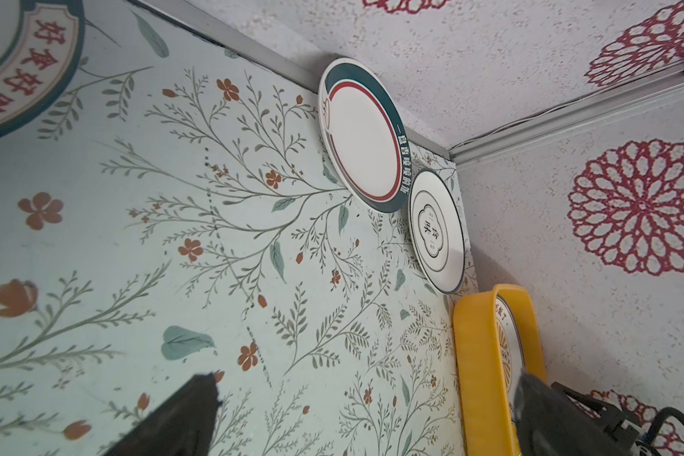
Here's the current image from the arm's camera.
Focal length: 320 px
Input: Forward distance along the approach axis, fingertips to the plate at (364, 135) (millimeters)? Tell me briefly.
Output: 334 mm forward.
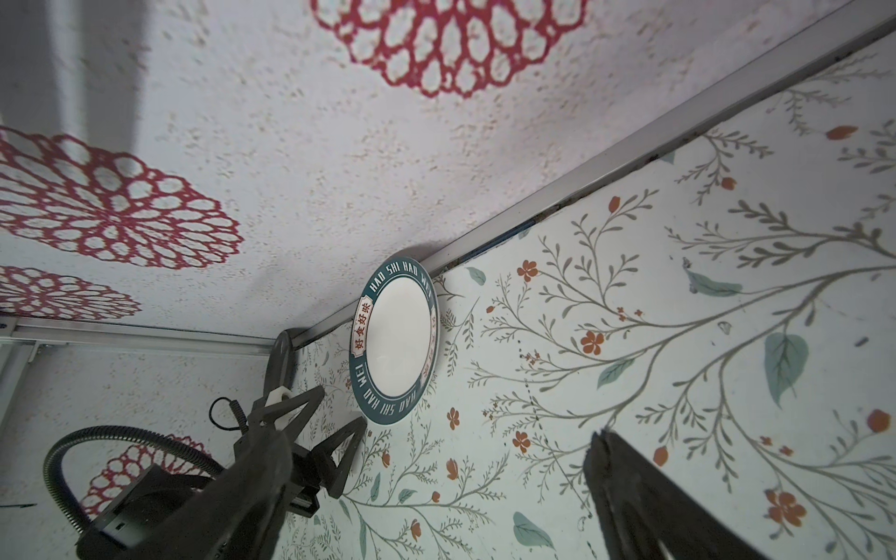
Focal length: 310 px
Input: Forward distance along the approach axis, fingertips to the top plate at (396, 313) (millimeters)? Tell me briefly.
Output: 269 mm forward.
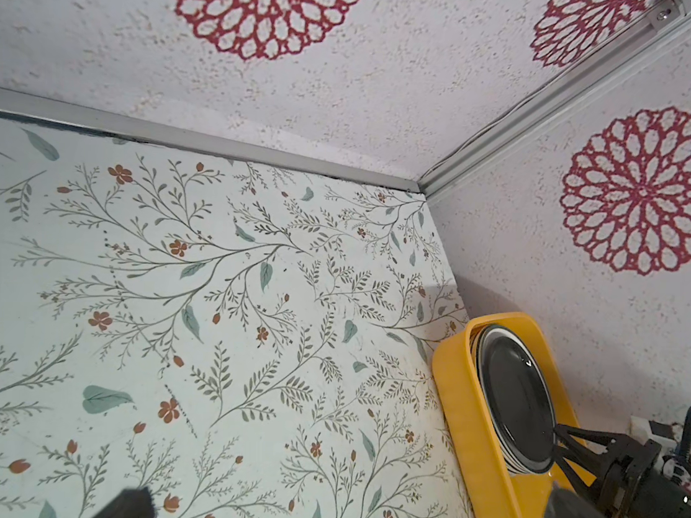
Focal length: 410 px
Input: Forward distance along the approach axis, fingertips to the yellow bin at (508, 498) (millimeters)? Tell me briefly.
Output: 239 mm forward.
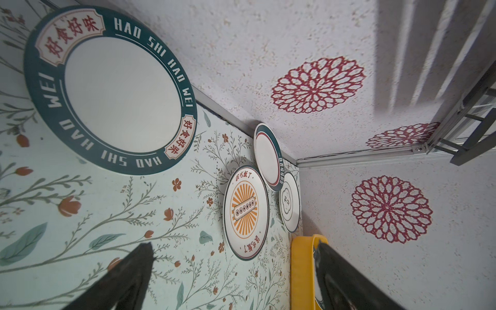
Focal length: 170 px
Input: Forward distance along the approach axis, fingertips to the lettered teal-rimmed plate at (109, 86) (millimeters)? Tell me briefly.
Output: 148 mm forward.
